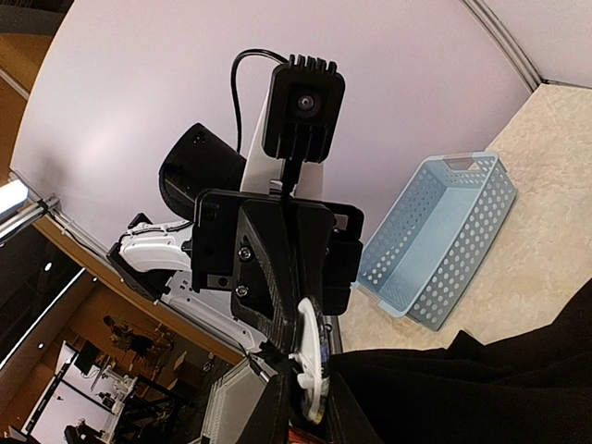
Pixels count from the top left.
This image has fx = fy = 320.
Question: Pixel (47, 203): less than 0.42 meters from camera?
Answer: No.

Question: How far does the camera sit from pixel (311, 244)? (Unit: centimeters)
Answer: About 14 centimeters.

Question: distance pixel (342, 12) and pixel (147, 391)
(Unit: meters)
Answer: About 3.97 meters.

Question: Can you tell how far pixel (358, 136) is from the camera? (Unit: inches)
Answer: About 25 inches.

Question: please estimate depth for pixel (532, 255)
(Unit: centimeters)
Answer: About 35 centimeters.

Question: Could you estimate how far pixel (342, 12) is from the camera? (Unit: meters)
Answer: About 0.52 meters.

